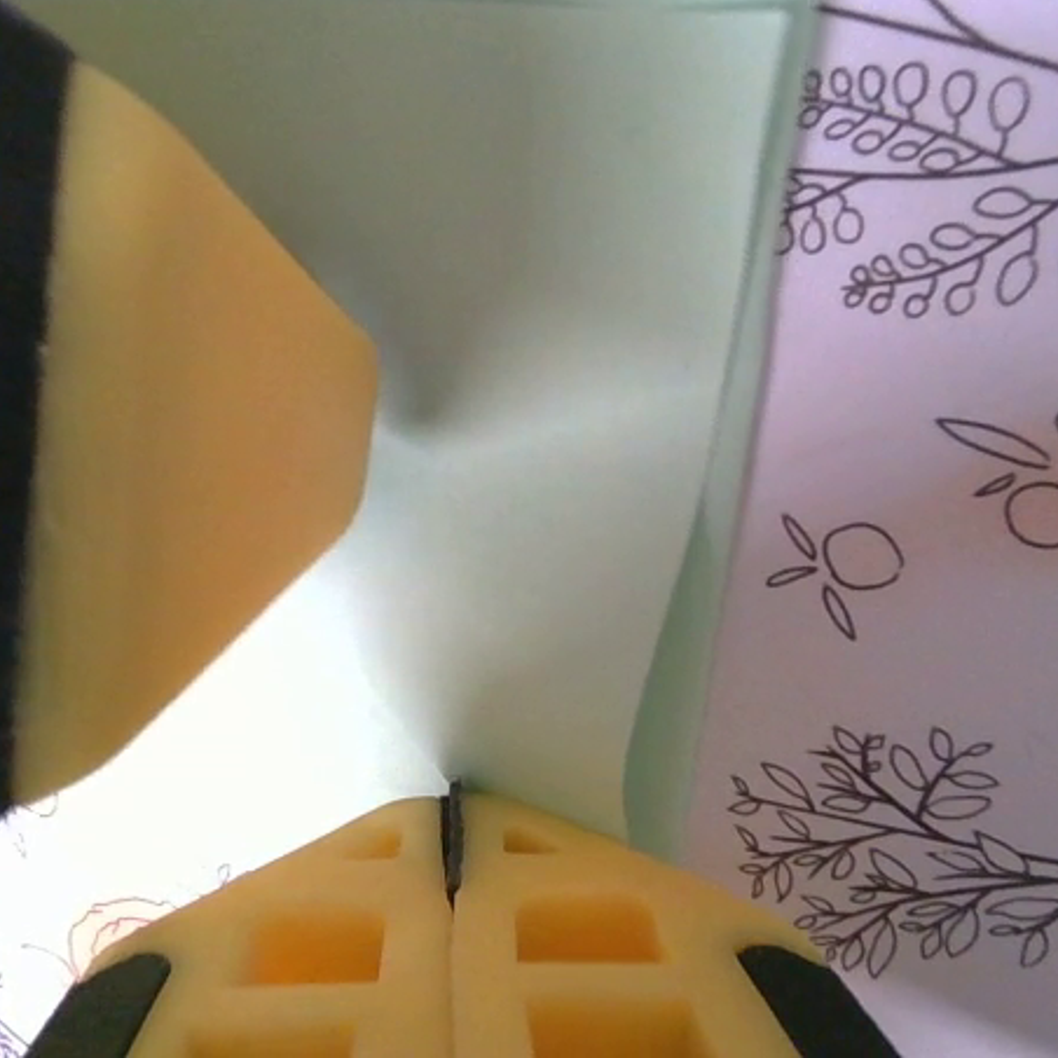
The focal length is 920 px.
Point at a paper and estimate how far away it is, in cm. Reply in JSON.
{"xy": [518, 186], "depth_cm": 7.6}
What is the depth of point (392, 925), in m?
0.067
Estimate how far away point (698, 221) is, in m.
0.071
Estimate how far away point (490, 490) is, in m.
0.084
